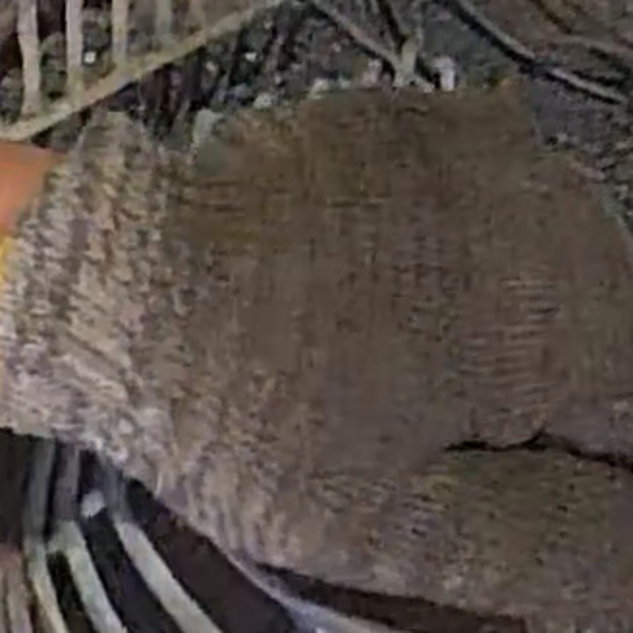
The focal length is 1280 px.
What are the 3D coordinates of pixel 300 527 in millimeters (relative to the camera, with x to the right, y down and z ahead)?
(-3, 39, 241)

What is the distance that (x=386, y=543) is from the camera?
23.7cm

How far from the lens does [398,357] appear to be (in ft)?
0.77

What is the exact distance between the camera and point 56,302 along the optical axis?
9.49 inches

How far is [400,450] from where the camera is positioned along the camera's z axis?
23.4 centimetres

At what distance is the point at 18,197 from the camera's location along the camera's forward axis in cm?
24.8

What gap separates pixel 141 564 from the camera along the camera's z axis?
28.2 cm

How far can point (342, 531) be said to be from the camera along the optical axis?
9.38 inches

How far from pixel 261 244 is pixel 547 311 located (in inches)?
2.17

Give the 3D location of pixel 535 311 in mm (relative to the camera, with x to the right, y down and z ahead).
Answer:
(41, -1, 242)

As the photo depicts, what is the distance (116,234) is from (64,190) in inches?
0.53

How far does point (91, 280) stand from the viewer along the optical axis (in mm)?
242

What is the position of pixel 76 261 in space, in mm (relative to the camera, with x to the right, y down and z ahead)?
(-46, -11, 242)

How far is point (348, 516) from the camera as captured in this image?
0.24 metres

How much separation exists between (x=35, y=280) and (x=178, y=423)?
0.04 meters

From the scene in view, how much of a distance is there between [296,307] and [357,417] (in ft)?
0.08
